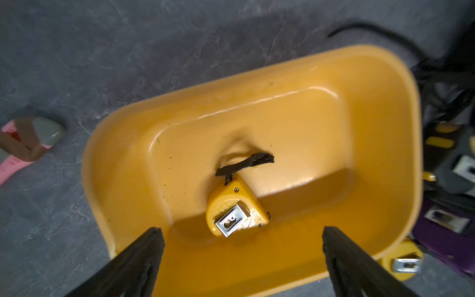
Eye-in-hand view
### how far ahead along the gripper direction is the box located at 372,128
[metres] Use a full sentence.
Along the gripper's pointing direction, the box located at 372,128 lies ahead of the fingertips by 0.091 metres.

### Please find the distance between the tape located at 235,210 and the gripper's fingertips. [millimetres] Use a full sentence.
From the end effector fingertips to the tape located at 235,210 it is 68 millimetres.

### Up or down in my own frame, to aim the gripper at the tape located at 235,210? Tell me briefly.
Move down.

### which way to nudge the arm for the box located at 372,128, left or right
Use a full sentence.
In the photo, the box located at 372,128 is found to the right of the gripper.

